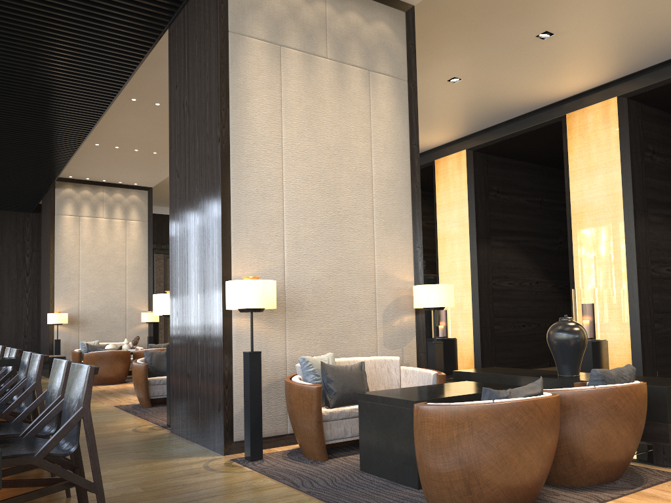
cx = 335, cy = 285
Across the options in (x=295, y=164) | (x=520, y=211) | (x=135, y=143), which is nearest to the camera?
(x=295, y=164)

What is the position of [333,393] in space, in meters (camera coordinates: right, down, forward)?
(-0.02, 0.81, 4.39)

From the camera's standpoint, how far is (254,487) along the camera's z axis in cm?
355

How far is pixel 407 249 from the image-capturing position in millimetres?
5637

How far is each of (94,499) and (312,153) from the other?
3.19 metres

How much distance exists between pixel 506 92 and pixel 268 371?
6226mm

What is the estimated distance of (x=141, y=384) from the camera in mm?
7118

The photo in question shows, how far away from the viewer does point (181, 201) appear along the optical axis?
17.4ft

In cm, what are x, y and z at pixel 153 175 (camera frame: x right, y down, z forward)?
(-385, -232, 1224)

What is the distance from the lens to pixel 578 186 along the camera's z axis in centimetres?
890

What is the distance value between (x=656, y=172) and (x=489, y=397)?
7422 mm

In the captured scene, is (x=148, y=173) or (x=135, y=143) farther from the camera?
(x=148, y=173)

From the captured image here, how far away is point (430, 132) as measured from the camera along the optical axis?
34.5ft

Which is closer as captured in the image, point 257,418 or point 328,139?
point 257,418

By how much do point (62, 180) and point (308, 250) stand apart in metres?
9.28

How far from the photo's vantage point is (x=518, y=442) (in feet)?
9.17

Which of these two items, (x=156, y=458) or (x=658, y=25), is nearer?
(x=156, y=458)

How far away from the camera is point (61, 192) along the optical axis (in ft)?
40.0

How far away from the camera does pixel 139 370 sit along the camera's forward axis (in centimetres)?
715

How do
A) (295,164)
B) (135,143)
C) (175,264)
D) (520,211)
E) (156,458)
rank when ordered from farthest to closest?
(520,211), (135,143), (175,264), (295,164), (156,458)

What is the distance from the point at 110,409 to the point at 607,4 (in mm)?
7405

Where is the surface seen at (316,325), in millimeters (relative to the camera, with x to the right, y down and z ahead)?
(-161, 345, 5002)

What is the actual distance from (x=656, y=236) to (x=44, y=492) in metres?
8.66
